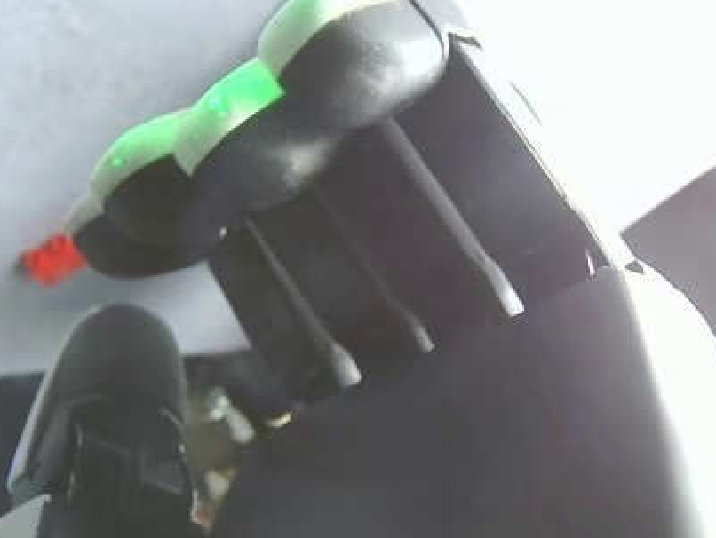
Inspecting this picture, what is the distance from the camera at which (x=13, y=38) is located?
0.210m

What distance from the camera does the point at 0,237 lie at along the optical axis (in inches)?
11.55

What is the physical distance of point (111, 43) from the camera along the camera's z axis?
0.781ft

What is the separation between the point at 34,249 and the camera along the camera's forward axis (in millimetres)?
317

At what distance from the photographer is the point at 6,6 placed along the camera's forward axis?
19.9cm

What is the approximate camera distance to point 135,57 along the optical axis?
251 mm

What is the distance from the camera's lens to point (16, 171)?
10.41 inches
